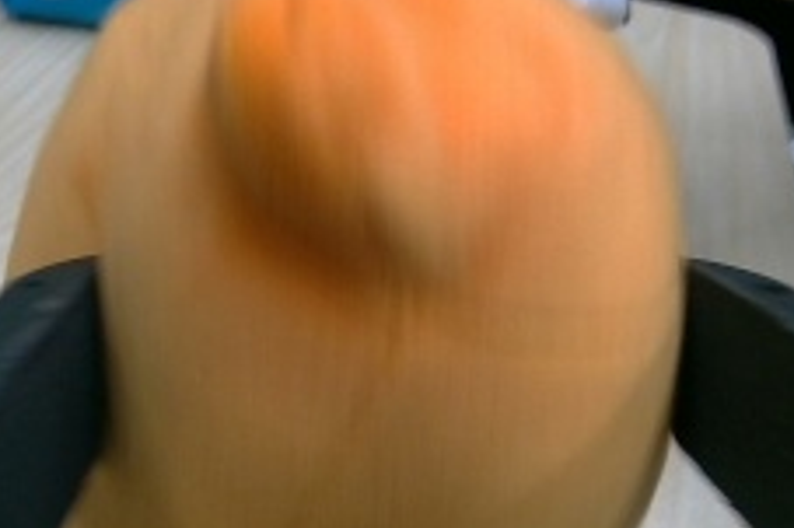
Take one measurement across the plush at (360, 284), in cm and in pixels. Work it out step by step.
True size ≈ 6.6 cm
Endpoints: (103, 284), (680, 284)
Apparent size = 680 − 103 = 577 px
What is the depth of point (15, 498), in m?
0.066
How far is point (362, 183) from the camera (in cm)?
7.0
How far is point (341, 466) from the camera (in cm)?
7.4
